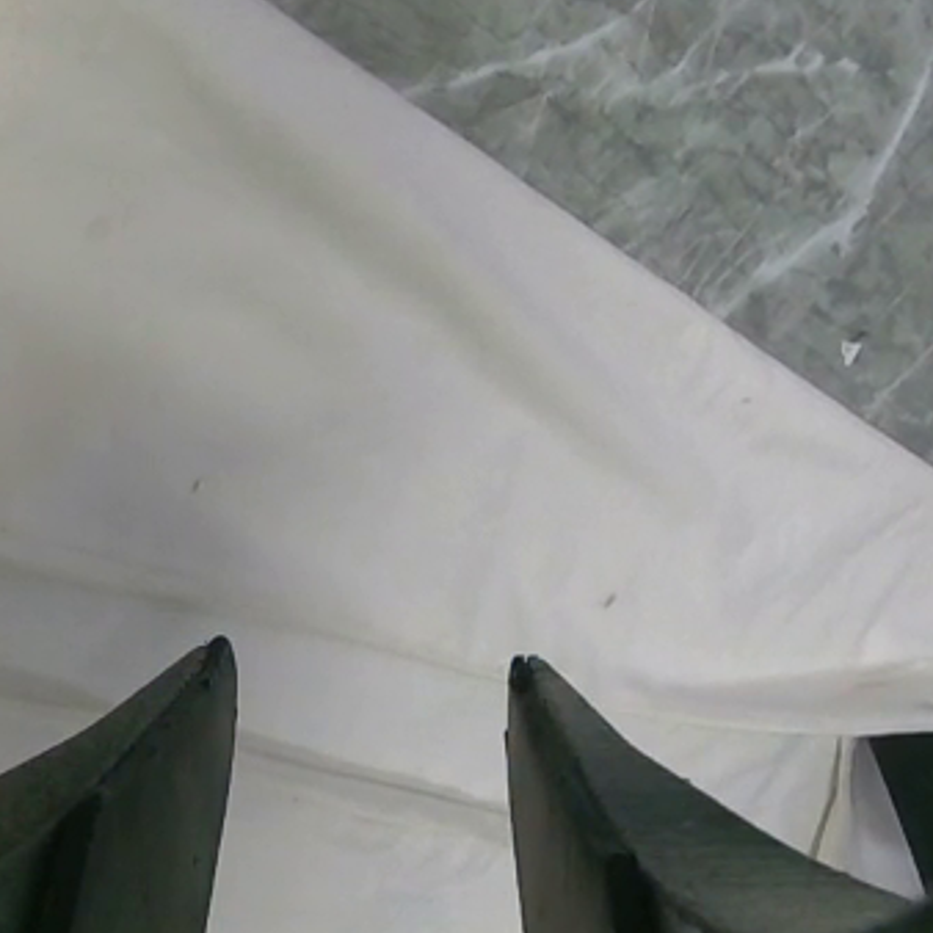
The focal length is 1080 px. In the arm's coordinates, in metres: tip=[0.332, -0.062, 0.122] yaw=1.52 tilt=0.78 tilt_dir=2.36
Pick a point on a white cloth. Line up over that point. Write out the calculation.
White cloth: pixel (150, 340)
Where the gripper would land: (116, 491)
Gap right in the image: about 0.009 m
Gap up in the image: about 0.033 m
Image right, in the arm's axes = (cos(yaw), sin(yaw)) = (cos(1.52), sin(1.52)) = (0.051, 0.999)
Image up, in the arm's axes = (-sin(yaw), cos(yaw)) = (-0.999, 0.051)
Move = gap right * image right + gap up * image up = 0.009 * (0.051, 0.999) + 0.033 * (-0.999, 0.051) = (-0.033, 0.011) m
New position = tip + move = (0.332, -0.062) + (-0.033, 0.011) = (0.299, -0.051) m
Length of the move = sqrt((-0.033)^2 + 0.011^2) = 0.035 m
Lined up before the move (within 0.02 m)? 0.035 >= 0.02, so no
